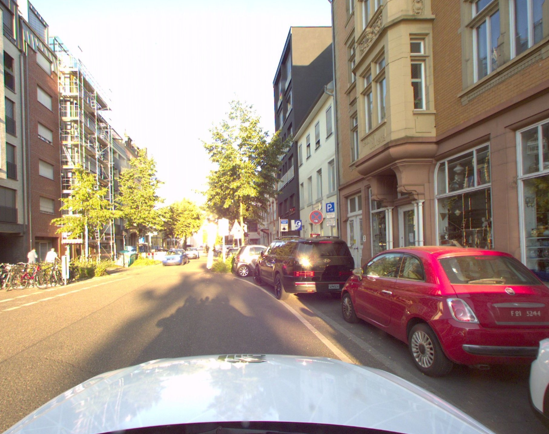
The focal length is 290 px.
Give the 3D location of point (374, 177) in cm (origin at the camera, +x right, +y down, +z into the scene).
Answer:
(357, -137, 1152)

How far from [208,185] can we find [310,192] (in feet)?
25.9

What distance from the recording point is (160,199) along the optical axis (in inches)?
1059

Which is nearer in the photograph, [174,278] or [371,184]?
[371,184]

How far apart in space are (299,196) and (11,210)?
67.8 ft

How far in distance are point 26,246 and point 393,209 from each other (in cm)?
2244

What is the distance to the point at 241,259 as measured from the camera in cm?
1410

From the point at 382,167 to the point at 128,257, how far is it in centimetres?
2152

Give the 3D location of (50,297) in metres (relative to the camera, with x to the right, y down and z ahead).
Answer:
(-7.38, 2.59, 8.62)

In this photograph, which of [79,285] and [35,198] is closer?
[79,285]

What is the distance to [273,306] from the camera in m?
6.98

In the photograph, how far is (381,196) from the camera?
11567mm

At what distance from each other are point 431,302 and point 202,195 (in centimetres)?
1757

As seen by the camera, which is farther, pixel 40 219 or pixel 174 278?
pixel 40 219

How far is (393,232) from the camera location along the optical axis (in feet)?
37.9

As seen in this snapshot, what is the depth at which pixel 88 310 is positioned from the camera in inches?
255

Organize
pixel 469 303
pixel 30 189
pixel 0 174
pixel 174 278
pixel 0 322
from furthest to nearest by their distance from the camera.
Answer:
1. pixel 30 189
2. pixel 0 174
3. pixel 174 278
4. pixel 0 322
5. pixel 469 303

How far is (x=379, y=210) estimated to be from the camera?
522 inches

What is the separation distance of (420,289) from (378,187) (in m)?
8.23

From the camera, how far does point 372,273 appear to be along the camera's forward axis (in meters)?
5.12

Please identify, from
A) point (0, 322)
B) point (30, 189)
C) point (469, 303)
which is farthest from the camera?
point (30, 189)

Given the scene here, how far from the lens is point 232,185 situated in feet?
61.6

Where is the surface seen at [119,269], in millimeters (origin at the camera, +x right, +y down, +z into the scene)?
(-12279, 4041, 21565)
